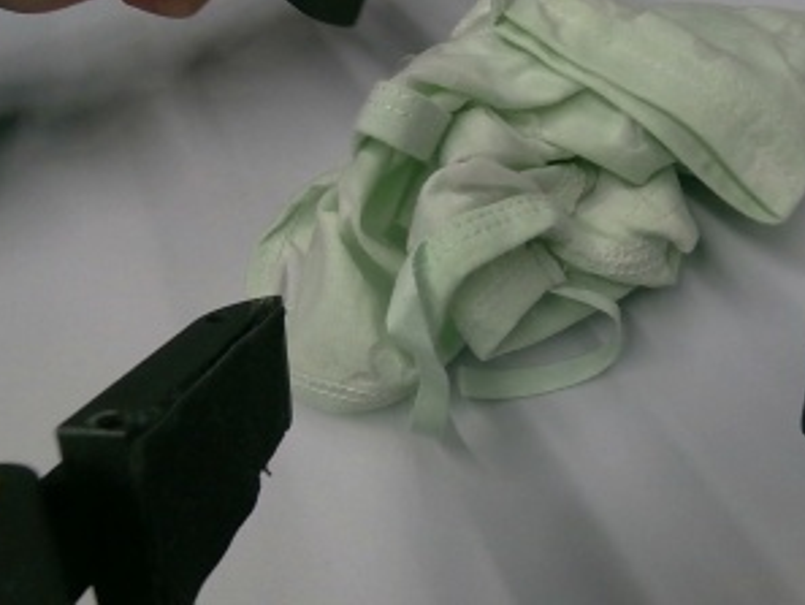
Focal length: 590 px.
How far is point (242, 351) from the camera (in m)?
0.075
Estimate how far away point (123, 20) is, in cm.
30.4
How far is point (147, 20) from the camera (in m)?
0.299
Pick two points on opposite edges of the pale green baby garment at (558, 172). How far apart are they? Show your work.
Physical size ≈ 7.9 cm
Edges: (450, 42), (653, 286)
Size in pixels = √((653 − 450)² + (286 − 42)²) = 317 px
